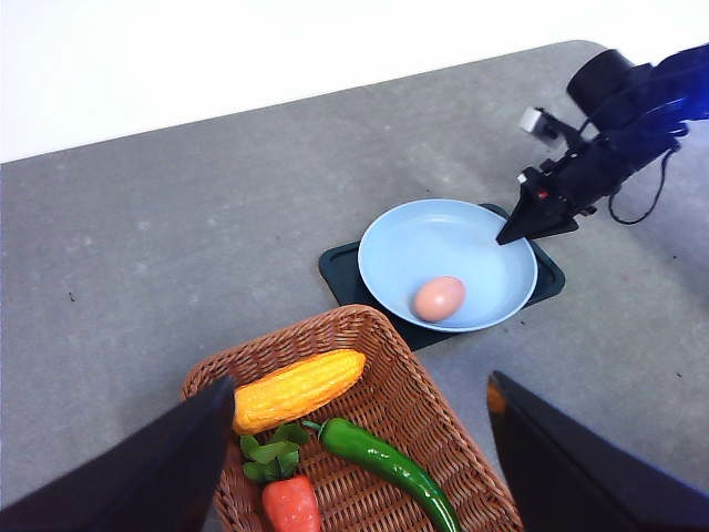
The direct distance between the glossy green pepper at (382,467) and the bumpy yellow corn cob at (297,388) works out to 97 mm.
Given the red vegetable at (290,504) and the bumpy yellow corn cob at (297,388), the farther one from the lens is the bumpy yellow corn cob.
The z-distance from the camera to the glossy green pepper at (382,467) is 418 mm.
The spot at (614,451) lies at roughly 87 mm from the camera.
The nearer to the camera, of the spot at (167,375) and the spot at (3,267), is the spot at (167,375).
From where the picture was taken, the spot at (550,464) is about 92 mm away.
